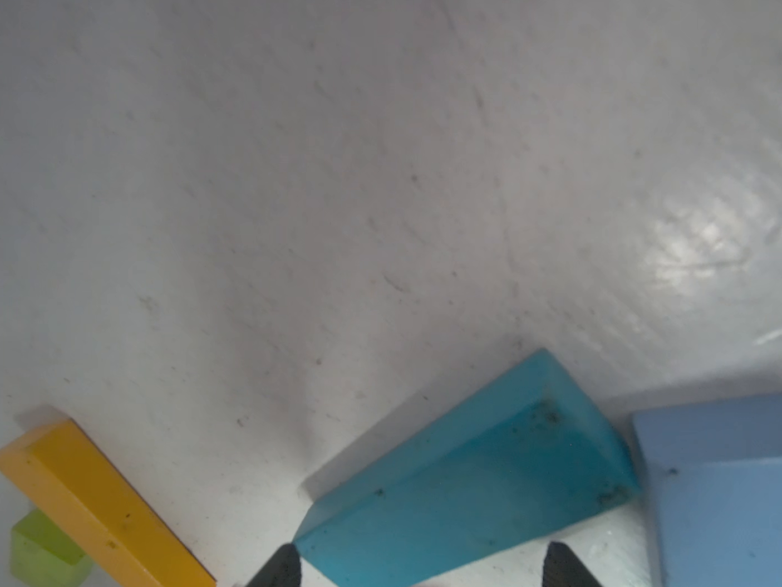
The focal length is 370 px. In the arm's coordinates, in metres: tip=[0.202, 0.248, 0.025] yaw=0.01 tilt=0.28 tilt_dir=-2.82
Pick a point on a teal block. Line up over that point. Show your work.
Teal block: pixel (467, 474)
Going straight down, the gripper lands at: (417, 542)
Offset right in the picture ~ 0.009 m
Offset up in the picture ~ 0.027 m
Picture right, in the arm's axes = (cos(yaw), sin(yaw)) = (cos(0.01), sin(0.01)) = (1.000, 0.010)
Picture up, in the arm's axes = (-sin(yaw), cos(yaw)) = (-0.010, 1.000)
Move = offset right * picture right + offset up * picture up = 0.009 * (1.000, 0.010) + 0.027 * (-0.010, 1.000) = (0.009, 0.027) m
New position = tip + move = (0.202, 0.248) + (0.009, 0.027) = (0.211, 0.275) m
Length of the move = sqrt(0.009**2 + 0.027**2) = 0.028 m
Already lined up (within 0.02 m)? 0.028 >= 0.02, so no
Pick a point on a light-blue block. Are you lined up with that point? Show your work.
Light-blue block: pixel (750, 514)
Going straight down, the gripper lands at: (417, 542)
Offset right in the picture ~ 0.059 m
Offset up in the picture ~ 0.033 m
Picture right, in the arm's axes = (cos(yaw), sin(yaw)) = (cos(0.01), sin(0.01)) = (1.000, 0.010)
Picture up, in the arm's axes = (-sin(yaw), cos(yaw)) = (-0.010, 1.000)
Move = offset right * picture right + offset up * picture up = 0.059 * (1.000, 0.010) + 0.033 * (-0.010, 1.000) = (0.059, 0.034) m
New position = tip + move = (0.202, 0.248) + (0.059, 0.034) = (0.261, 0.282) m
Length of the move = sqrt(0.059**2 + 0.034**2) = 0.068 m
Lined up (within 0.02 m)? 0.068 >= 0.02, so no
